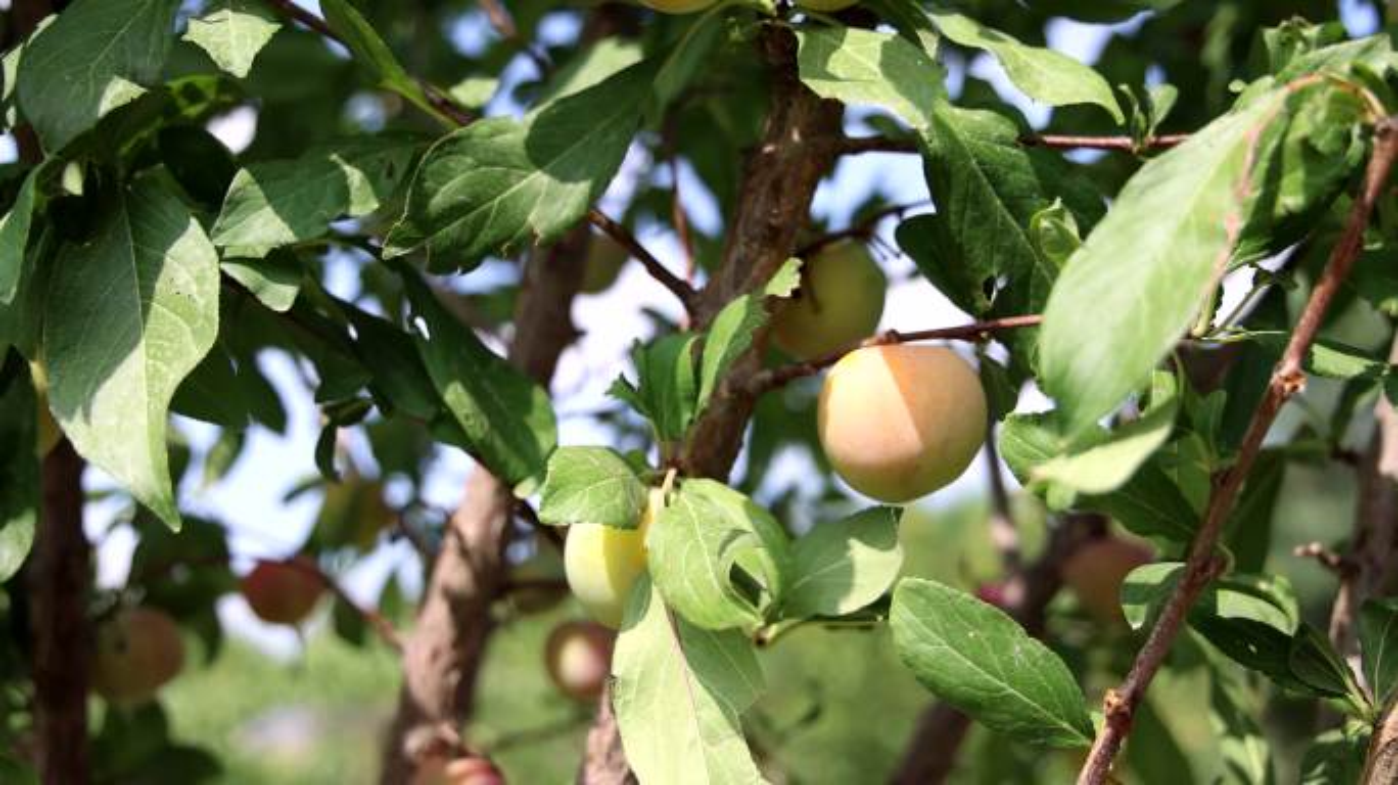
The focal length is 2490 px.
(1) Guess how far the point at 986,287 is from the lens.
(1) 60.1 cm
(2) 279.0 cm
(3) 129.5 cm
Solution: 1
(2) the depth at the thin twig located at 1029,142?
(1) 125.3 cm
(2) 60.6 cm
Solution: 2
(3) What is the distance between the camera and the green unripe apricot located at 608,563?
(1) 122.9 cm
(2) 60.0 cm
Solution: 2
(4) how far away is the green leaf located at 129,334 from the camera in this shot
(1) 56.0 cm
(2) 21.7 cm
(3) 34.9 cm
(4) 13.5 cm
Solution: 1
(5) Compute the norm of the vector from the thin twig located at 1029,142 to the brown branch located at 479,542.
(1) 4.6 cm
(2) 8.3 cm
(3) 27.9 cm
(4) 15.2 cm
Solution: 3
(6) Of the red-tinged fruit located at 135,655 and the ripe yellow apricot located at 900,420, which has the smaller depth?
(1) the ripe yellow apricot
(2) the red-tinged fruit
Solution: 1
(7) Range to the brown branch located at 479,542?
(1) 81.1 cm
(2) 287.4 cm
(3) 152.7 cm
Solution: 1
